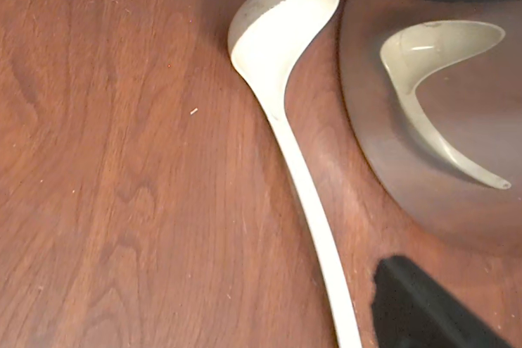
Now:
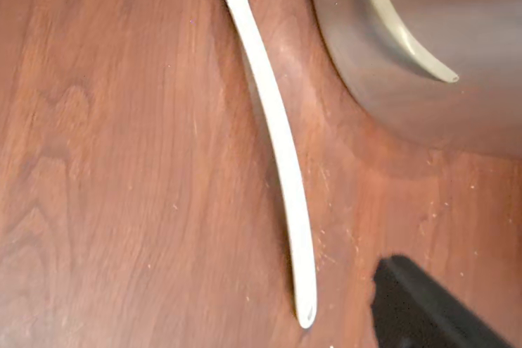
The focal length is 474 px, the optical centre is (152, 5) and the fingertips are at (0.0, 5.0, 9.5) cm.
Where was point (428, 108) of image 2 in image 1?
[480, 213]
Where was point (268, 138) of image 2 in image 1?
[310, 237]
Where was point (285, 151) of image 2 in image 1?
[327, 249]
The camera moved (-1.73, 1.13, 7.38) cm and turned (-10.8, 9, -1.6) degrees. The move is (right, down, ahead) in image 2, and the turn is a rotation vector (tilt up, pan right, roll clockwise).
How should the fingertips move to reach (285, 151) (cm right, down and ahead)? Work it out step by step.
In image 1: (327, 249)
Lens distortion: small
With the camera's turn undone = (327, 249) rotated by (10.8, -9, 1.6) degrees = (232, 141)
Shift in x = 232 − 285 = -53 px
Pixels from centre = 232 − 152 = 80 px
Depth = (focal length × move right − pixels from centre × move ahead) ÷ shift = (474 × (-1.73) − 80 × 7.38) ÷ (-53) = (-820.02 − 590.4) ÷ (-53) = -1410.42 ÷ (-53) = 26.6 cm
Right of the camera ≈ 7.5 cm
Down from the camera ≈ 7.6 cm
Offset = (right, down, depth) − fingertips = (7.5, 7.6, 26.6) − (0.0, 5.0, 9.5) = (7.5, 2.6, 17.1) cm
Between the fingers? no
